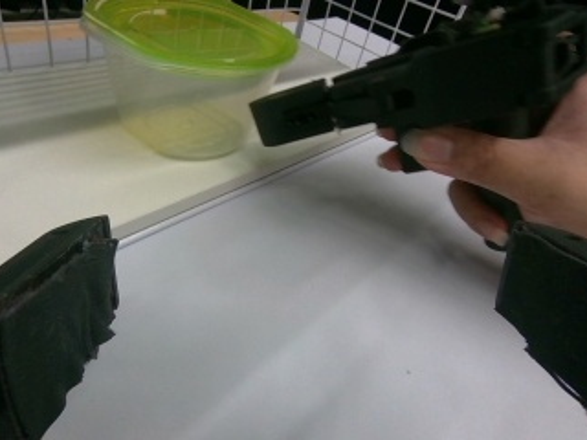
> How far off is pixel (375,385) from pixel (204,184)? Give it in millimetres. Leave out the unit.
127
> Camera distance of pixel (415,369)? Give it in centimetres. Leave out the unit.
17.6
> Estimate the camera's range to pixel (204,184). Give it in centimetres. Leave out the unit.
21.0
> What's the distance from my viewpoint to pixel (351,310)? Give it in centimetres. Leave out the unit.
19.1
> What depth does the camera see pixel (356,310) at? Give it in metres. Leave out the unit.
0.192
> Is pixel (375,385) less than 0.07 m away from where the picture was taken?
No
